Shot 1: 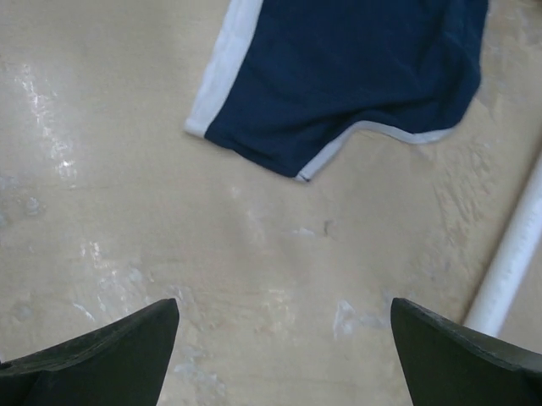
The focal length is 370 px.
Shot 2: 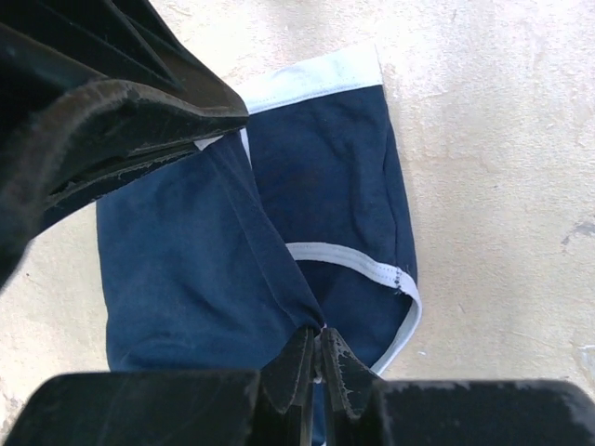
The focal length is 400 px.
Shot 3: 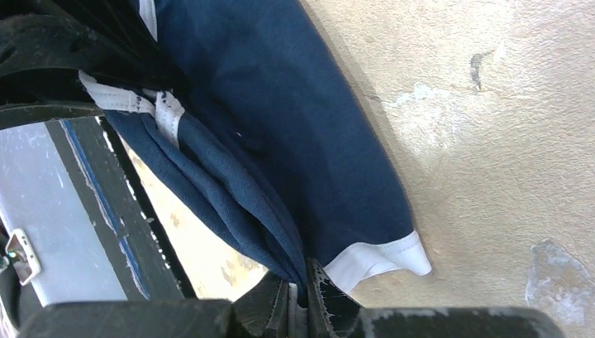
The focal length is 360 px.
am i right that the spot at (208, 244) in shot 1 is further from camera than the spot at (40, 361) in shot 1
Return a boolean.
True

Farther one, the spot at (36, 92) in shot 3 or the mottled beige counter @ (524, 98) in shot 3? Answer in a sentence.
Of the spot at (36, 92) in shot 3 and the mottled beige counter @ (524, 98) in shot 3, the one with the larger depth is the spot at (36, 92) in shot 3.

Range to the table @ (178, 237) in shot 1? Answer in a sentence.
In camera coordinates, the table @ (178, 237) in shot 1 has a depth of 28.3 cm.

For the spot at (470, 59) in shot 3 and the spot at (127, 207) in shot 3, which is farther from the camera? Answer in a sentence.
Between the spot at (470, 59) in shot 3 and the spot at (127, 207) in shot 3, the more distant from the lens is the spot at (127, 207) in shot 3.

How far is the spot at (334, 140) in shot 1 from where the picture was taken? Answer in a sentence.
The camera sees the spot at (334, 140) in shot 1 at a depth of 29.0 cm.

